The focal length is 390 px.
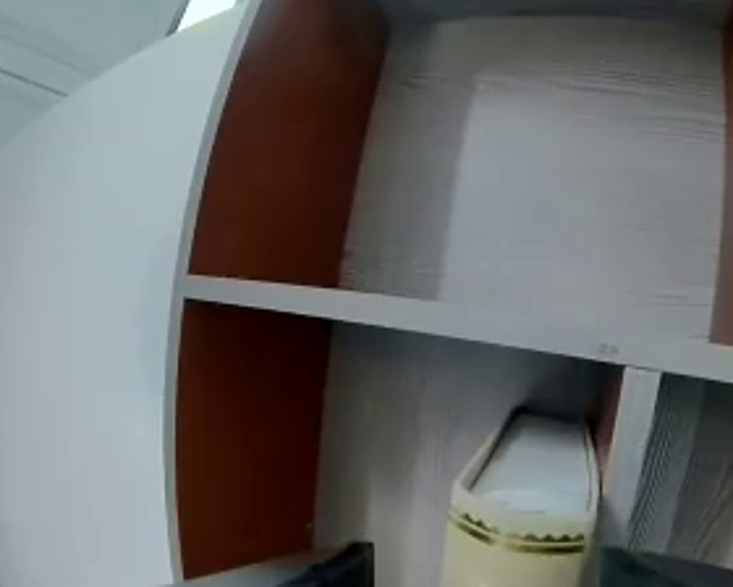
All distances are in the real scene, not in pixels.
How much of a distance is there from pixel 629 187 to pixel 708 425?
0.160m

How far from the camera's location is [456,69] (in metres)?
0.288

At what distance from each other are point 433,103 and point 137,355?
427mm

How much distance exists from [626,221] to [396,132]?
0.600ft

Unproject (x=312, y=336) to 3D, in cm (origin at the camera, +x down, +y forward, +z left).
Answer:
(3.1, 29.5, 4.0)

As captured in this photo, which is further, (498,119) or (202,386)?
(498,119)

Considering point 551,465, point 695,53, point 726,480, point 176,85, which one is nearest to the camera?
point 551,465

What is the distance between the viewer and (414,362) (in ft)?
0.911

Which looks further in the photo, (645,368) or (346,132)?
(346,132)

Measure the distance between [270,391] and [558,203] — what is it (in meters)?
0.225

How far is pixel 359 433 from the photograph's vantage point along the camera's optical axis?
29.3 centimetres

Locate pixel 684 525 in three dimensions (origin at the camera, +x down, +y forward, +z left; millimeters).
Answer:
(141, 164, -190)

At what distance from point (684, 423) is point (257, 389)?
0.265 meters

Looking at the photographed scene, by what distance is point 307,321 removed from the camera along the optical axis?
0.288 metres

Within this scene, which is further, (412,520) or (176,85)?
(176,85)

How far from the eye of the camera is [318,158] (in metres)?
0.276

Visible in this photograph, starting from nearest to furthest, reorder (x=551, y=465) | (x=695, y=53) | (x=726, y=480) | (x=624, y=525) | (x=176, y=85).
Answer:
(x=624, y=525), (x=551, y=465), (x=726, y=480), (x=695, y=53), (x=176, y=85)

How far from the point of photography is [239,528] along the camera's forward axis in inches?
9.33

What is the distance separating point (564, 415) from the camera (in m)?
0.220

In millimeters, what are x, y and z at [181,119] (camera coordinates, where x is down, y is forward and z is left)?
(-212, 480, 229)

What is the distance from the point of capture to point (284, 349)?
10.62 inches

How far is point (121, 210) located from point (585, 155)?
21.92 inches

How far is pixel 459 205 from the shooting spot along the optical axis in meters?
0.271
